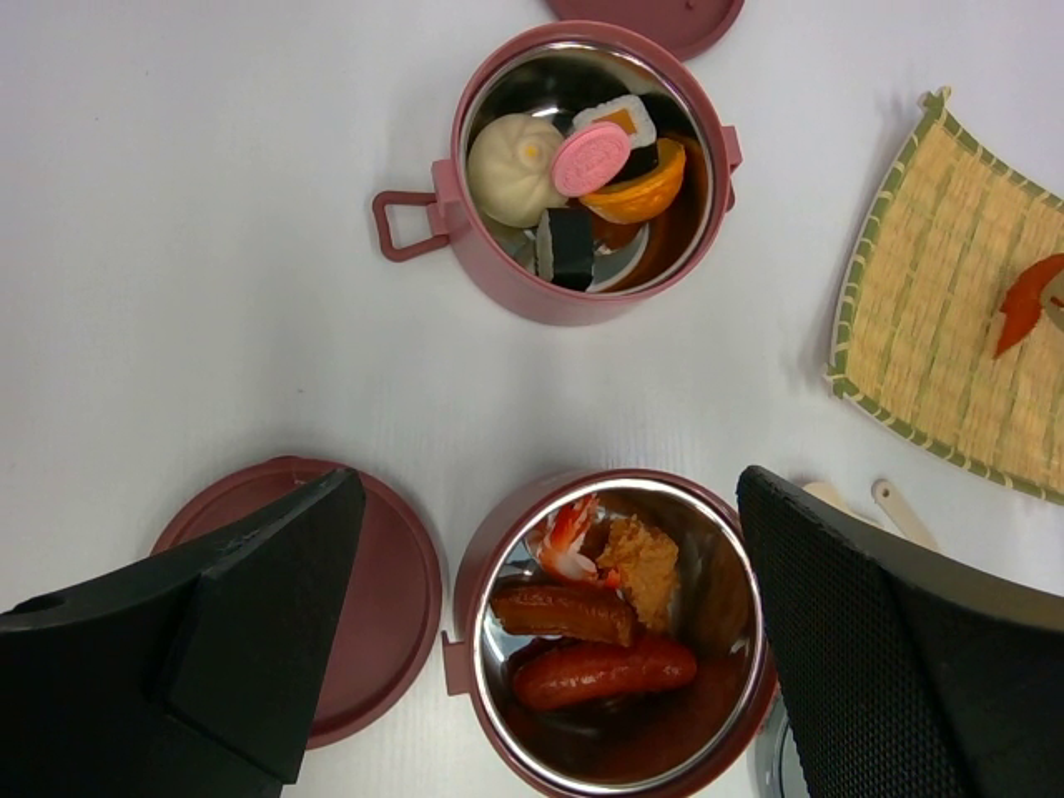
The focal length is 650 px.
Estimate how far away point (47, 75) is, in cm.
32.8
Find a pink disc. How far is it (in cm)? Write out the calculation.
Pixel: (589, 158)
Opposite edges: (554, 182), (626, 134)
Size in pixels = √((626 − 554)² + (182 − 134)²) = 87 px
Real size ≈ 4.3 cm
Distance from the camera = focal length × real size / size in pixels = 650 × 4.3 / 87 = 32.1 cm
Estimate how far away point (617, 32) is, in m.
0.329
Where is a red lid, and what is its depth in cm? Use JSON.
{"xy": [389, 619], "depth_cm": 34.2}
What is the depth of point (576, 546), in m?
0.335
